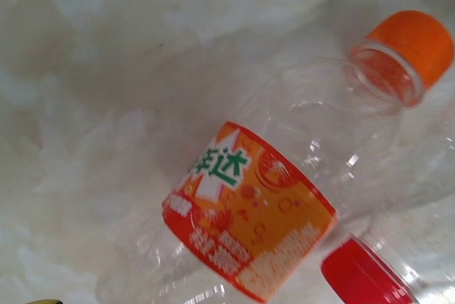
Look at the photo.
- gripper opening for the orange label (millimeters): 49
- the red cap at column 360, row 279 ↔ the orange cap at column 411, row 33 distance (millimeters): 84
